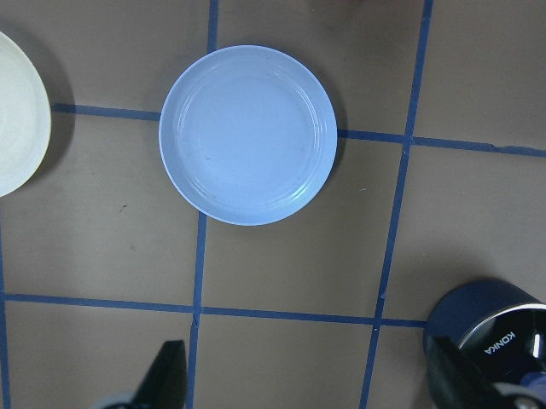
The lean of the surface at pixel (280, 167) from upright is 88 deg.
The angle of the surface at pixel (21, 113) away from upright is 86 deg.
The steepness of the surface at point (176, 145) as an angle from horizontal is 21 deg.
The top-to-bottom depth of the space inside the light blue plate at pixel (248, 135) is 0.6 in.
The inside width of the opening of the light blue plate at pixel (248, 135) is 7.5 in.
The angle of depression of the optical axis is 77 deg.
